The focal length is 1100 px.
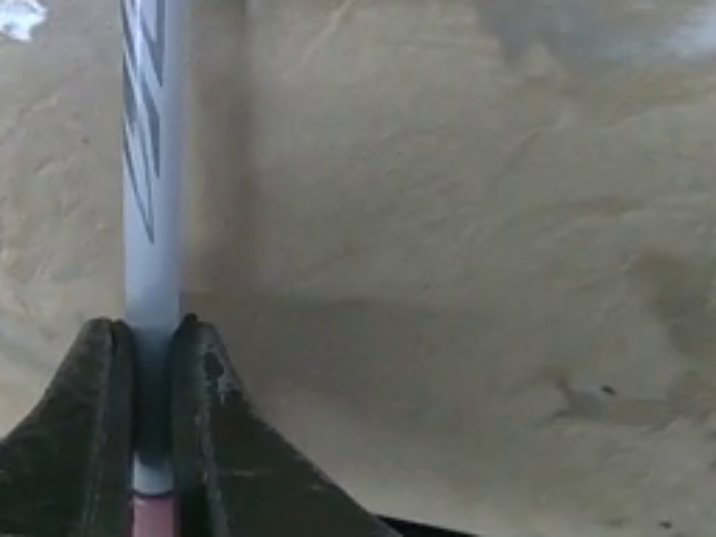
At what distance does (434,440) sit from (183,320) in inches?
1.65

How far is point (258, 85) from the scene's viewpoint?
13.8cm

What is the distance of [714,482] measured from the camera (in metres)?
0.16

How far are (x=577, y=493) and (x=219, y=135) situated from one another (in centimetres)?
7.0

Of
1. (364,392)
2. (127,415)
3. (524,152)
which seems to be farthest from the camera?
(364,392)

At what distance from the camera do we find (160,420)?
0.343 feet

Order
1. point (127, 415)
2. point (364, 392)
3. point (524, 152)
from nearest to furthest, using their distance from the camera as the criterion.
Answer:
point (127, 415) < point (524, 152) < point (364, 392)

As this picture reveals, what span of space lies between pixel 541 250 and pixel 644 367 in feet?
0.07

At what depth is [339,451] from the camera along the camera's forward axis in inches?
6.45

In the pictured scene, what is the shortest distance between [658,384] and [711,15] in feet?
0.16

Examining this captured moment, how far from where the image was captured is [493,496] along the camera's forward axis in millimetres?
163

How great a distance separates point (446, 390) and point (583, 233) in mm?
30

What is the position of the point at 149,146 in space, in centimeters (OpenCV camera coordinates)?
(-2.5, -1.5, 13.0)

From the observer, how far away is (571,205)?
0.14 metres

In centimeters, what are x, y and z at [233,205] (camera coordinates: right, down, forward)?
(-1.7, -0.8, 14.6)

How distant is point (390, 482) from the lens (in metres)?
0.17

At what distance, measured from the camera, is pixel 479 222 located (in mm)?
142

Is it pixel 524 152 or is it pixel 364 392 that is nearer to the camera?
pixel 524 152

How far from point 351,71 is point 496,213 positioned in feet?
0.08

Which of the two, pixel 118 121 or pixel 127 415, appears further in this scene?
pixel 118 121

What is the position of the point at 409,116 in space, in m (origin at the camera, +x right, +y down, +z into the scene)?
(0.006, -0.019, 0.137)

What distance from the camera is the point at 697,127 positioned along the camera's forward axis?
133mm

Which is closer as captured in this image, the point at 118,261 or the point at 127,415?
the point at 127,415
